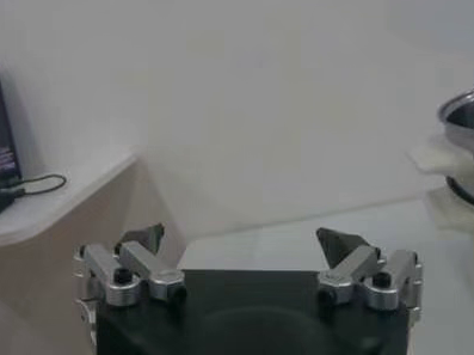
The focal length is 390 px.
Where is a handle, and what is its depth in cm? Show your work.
Pixel: (437, 157)
Opposite edges: (408, 155), (473, 155)
Apparent size = 473 - 408 = 65 px
True size ≈ 5.8 cm
Depth = focal length × true size / apparent size = 390 × 5.8 / 65 = 34.8 cm
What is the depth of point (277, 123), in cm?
73.5
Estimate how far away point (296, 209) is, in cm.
75.8
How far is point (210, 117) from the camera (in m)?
0.758
